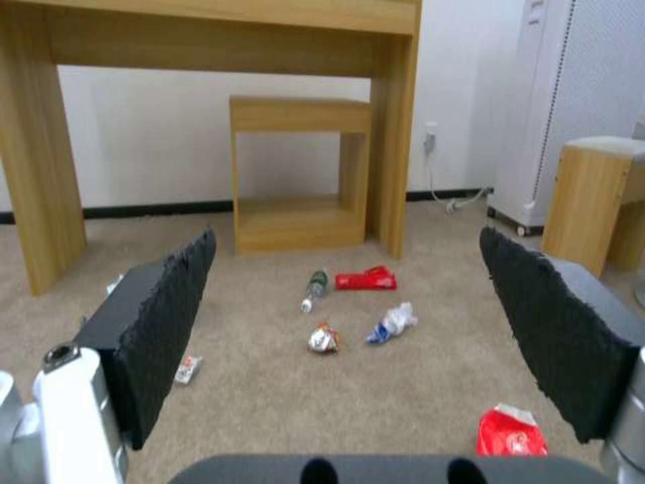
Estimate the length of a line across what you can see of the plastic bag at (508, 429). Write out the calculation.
Real size ≈ 12.5 cm
Edge pixels: (479, 429), (539, 429)
Size in pixels = 539 - 479 = 60 px
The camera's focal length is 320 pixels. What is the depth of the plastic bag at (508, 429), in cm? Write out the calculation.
Distance = focal length · real size / size in pixels = 320 · 12.5 / 60 = 66.7 cm
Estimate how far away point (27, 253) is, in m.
1.034
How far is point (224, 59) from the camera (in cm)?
136.0
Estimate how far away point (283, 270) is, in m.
1.281
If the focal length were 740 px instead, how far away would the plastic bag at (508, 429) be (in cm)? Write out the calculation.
Distance = focal length · real size / size in pixels = 740 · 12.5 / 60 = 154.2 cm
